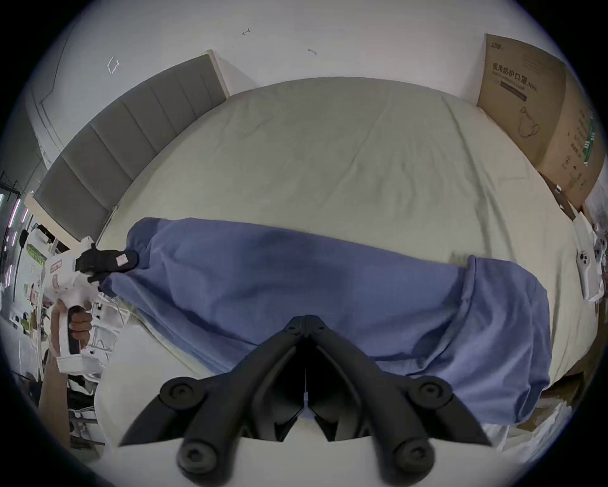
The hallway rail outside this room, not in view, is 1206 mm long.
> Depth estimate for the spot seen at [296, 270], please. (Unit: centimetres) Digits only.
18.3
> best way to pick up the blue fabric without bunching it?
Grip an edge or corner, lift slowly
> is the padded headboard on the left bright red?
No, the padded headboard is grey.
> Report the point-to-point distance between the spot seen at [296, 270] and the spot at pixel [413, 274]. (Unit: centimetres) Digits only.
11.8
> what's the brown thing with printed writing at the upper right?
A cardboard box
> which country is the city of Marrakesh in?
Morocco
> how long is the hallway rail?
1206 mm
